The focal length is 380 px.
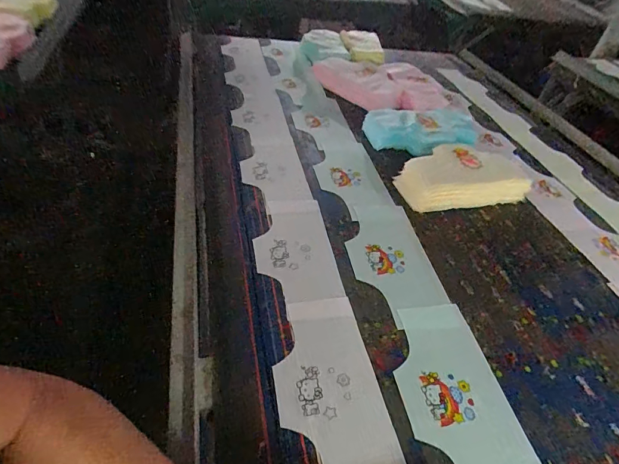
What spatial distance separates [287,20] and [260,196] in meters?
1.519

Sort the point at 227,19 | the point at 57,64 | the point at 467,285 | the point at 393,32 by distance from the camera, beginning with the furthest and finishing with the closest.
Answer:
1. the point at 393,32
2. the point at 227,19
3. the point at 57,64
4. the point at 467,285

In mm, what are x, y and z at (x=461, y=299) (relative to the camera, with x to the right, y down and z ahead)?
(285, 127, 720)

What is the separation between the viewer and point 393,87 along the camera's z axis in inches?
49.07

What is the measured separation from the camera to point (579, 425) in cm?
57.3

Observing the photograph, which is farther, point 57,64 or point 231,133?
point 57,64

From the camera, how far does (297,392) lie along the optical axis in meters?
0.553

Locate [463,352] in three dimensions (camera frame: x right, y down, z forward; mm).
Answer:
(254, 199, 633)

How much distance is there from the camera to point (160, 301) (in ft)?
3.312

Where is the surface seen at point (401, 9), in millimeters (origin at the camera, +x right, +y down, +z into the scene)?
(513, -1236, 2141)

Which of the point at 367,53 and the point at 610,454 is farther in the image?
the point at 367,53

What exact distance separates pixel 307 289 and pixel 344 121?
62.1cm

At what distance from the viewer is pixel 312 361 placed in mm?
588

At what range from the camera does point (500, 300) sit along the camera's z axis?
0.733m

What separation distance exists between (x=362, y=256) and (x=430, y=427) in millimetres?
323

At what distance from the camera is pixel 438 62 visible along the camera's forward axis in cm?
154.3

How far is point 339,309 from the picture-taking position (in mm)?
661

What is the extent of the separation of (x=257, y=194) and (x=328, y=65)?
2.030 ft

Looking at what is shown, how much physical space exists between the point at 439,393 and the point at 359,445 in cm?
14.9

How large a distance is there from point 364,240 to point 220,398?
40.9cm

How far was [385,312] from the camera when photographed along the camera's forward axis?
2.220ft

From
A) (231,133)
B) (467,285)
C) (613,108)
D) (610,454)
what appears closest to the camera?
(610,454)

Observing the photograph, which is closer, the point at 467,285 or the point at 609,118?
the point at 467,285
